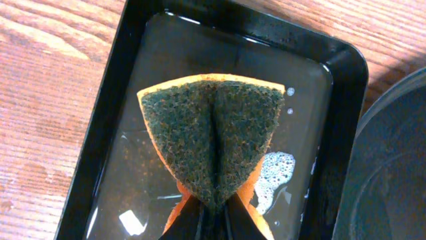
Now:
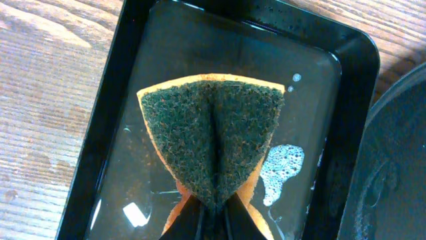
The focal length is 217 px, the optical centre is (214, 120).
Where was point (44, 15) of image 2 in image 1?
[43, 28]
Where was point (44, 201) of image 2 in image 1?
[39, 211]
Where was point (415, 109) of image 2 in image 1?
[404, 117]
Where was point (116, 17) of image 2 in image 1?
[113, 29]
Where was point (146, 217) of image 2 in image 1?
[143, 225]
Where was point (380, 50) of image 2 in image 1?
[369, 60]
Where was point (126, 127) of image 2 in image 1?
[123, 135]
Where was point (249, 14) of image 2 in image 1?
[243, 27]
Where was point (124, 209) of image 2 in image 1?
[120, 217]
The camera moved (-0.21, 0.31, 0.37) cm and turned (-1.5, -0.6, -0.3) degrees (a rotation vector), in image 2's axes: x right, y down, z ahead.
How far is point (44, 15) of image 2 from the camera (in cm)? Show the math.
In image 1: (43, 28)
Lens distortion: small
With the camera's turn undone = (43, 28) rotated by (1.5, 0.6, 0.3) degrees = (45, 21)
Parallax in y = 21 − 15 = 6 px, too small to triangulate
Estimated depth ≈ 16.4 cm
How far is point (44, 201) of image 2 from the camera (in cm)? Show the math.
In image 1: (39, 211)
Lens distortion: small
With the camera's turn undone = (39, 211) rotated by (1.5, 0.6, 0.3) degrees = (44, 203)
Parallax in y = 203 − 201 = 2 px, too small to triangulate
Estimated depth ≈ 16.5 cm
